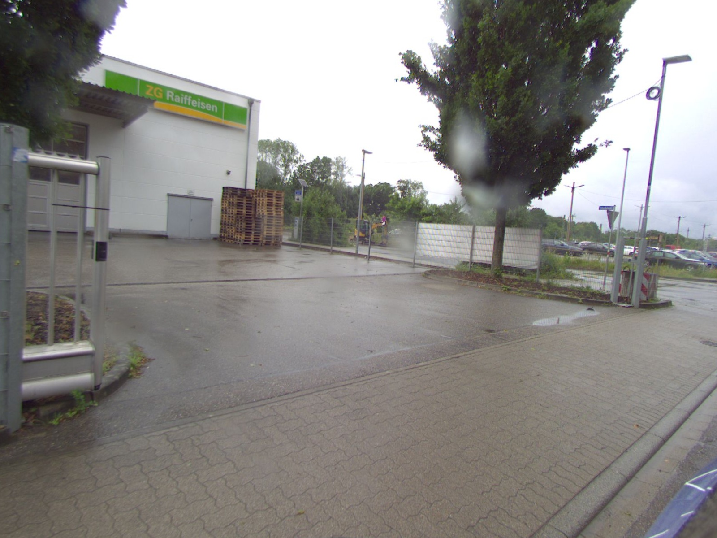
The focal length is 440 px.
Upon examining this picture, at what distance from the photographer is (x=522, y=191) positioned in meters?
13.1

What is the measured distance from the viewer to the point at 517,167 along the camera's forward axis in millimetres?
12576

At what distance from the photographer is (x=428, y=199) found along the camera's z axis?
44123mm

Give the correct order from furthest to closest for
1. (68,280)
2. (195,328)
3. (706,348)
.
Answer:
(68,280)
(706,348)
(195,328)

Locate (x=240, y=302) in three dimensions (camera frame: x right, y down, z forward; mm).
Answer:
(-2044, 565, 7648)

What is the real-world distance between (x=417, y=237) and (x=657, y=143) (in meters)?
8.09

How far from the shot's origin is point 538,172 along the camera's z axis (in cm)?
1253

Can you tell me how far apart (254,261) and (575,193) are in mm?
51679

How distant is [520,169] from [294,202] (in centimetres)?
1930

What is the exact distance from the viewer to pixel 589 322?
27.0ft

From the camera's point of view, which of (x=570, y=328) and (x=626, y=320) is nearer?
(x=570, y=328)

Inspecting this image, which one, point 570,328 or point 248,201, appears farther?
point 248,201

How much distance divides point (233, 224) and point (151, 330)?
18501mm

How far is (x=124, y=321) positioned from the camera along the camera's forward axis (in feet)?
18.9

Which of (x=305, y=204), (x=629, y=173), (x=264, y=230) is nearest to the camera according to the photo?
(x=264, y=230)

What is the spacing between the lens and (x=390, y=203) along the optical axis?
44287mm

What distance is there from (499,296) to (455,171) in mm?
5029

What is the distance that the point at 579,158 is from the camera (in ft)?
41.6

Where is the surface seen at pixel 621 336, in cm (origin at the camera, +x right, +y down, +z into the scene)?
(427, 105, 741)

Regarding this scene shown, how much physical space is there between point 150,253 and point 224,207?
32.1 feet

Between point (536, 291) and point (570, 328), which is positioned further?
point (536, 291)

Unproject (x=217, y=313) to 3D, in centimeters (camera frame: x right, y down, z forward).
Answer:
(-212, 65, 663)

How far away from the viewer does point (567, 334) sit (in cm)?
687
